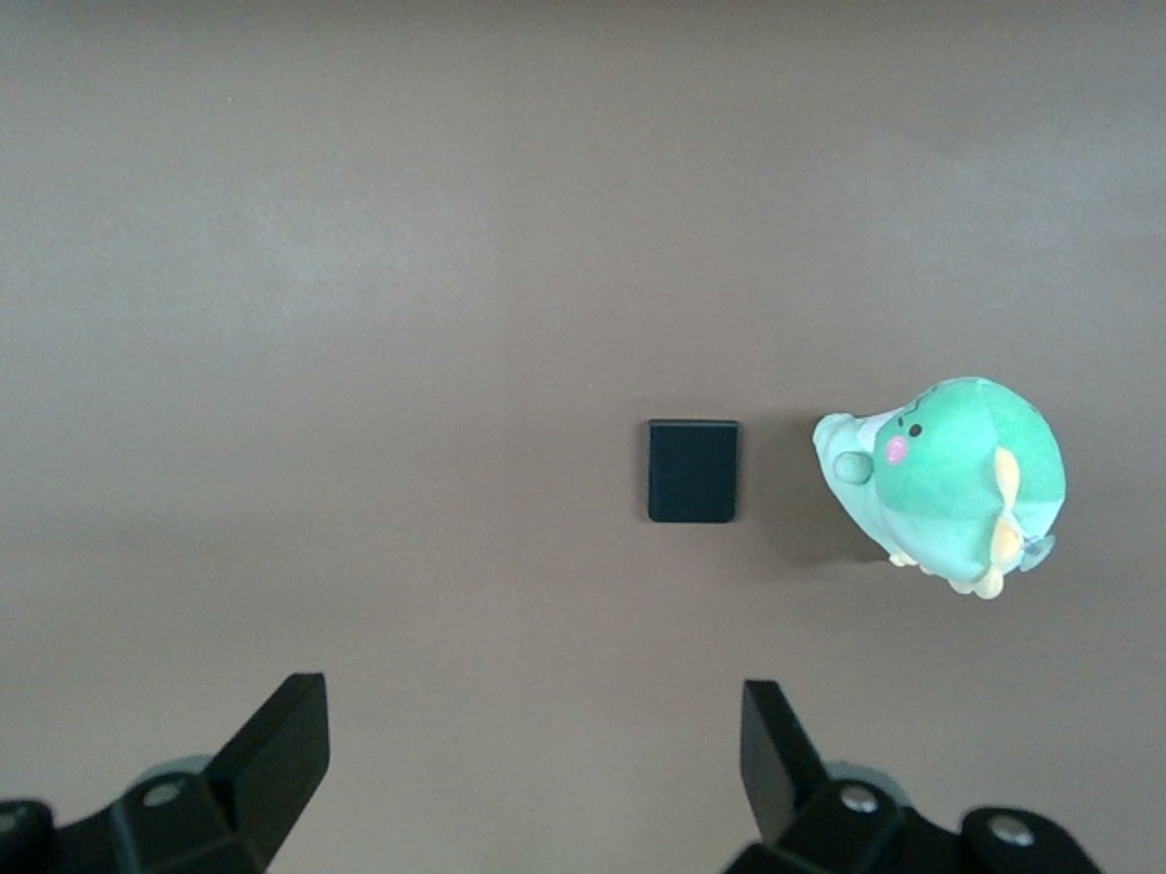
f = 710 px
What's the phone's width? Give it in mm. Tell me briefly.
Approximately 74 millimeters.
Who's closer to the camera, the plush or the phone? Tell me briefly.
Pretty sure it's the plush.
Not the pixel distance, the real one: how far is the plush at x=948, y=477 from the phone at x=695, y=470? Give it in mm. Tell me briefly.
Around 210 millimeters.
